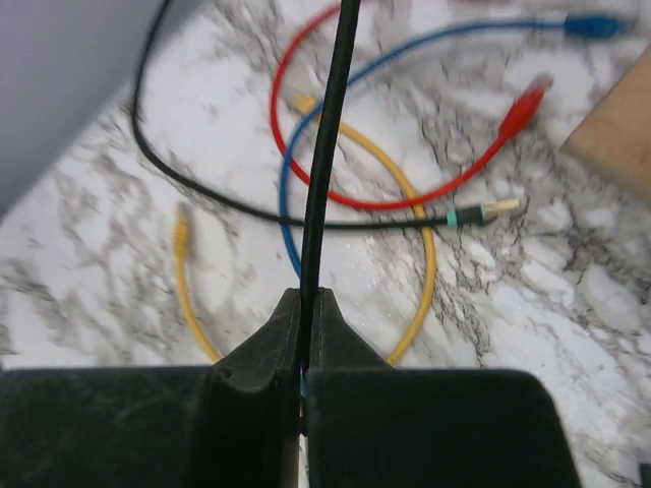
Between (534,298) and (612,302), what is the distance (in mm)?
41

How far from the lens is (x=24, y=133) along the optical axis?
1.208 feet

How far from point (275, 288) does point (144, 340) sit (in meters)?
0.111

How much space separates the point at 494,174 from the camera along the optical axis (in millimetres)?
258

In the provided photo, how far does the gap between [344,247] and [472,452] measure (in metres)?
0.245

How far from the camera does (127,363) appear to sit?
0.985 feet

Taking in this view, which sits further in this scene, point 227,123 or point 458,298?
point 227,123

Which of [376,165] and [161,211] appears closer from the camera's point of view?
[376,165]

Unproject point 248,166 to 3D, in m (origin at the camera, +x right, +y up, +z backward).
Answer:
(-0.061, 0.062, -0.308)

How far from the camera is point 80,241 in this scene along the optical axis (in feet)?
1.102

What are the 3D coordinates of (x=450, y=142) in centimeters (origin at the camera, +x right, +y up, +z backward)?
(8.3, 7.0, -27.0)

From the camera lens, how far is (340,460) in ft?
0.097

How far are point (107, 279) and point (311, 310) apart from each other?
0.266 m

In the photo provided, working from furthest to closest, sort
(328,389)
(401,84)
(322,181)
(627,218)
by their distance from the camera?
(401,84) > (627,218) > (322,181) > (328,389)

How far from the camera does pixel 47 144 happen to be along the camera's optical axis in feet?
1.278

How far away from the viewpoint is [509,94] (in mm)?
267

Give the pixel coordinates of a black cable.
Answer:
(329, 153)

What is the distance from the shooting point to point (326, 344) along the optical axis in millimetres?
92
